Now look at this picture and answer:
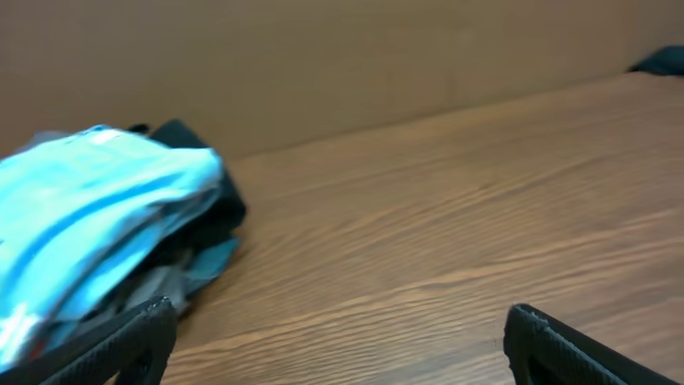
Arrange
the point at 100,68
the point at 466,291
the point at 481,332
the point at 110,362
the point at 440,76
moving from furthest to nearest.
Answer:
the point at 440,76 > the point at 100,68 > the point at 466,291 > the point at 481,332 > the point at 110,362

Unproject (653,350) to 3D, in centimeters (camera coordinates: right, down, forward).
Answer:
(21.8, 11.0, 24.2)

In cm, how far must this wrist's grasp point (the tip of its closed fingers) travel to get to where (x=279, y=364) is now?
20.4

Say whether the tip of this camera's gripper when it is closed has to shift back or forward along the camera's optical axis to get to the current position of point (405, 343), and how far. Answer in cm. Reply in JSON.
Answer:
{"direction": "forward", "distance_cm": 17.4}

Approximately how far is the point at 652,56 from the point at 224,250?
3.066ft

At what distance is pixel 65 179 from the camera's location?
0.278 m

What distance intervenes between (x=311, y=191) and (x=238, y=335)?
225mm

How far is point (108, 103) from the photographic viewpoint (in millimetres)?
508

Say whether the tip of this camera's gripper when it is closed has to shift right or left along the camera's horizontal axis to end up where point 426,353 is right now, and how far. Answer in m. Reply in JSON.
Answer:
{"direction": "right", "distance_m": 0.064}

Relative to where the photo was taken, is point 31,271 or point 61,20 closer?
point 31,271

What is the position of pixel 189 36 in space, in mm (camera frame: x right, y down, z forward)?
(-218, -222, 490)

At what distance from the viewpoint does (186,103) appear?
53.7 centimetres

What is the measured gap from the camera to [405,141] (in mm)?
575

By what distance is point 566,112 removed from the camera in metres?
0.594

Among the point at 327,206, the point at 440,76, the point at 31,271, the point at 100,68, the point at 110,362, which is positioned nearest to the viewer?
the point at 110,362

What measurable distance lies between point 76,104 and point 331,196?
396mm

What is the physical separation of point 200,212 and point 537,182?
389 millimetres

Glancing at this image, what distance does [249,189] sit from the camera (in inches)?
19.84

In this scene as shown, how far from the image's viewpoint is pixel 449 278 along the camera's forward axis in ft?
1.049

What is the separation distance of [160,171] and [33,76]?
1.229 ft

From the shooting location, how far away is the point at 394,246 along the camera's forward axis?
0.365 meters

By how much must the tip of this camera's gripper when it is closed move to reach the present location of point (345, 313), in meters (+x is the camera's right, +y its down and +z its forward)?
(0.003, 0.071, 0.205)

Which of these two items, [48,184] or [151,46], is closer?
[48,184]

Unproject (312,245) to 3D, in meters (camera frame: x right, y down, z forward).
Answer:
(-0.034, 0.057, 0.382)

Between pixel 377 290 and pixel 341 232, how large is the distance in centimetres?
9.6

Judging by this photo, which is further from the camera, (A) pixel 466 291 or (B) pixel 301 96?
(B) pixel 301 96

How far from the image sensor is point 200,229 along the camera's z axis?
33.1cm
